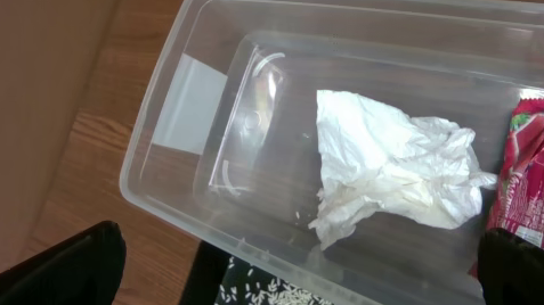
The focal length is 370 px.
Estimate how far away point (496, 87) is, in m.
0.285
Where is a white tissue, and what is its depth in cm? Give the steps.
Location: (399, 169)
Opposite edges: (322, 169), (495, 179)
Size in the image = √((495 − 322)² + (179 − 169)²) = 173 px
Real size ≈ 12.1 cm
Distance from the camera = focal length × real size / size in the image = 370 × 12.1 / 173 = 25.9 cm
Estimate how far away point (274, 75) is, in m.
0.376
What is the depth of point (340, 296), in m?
0.203
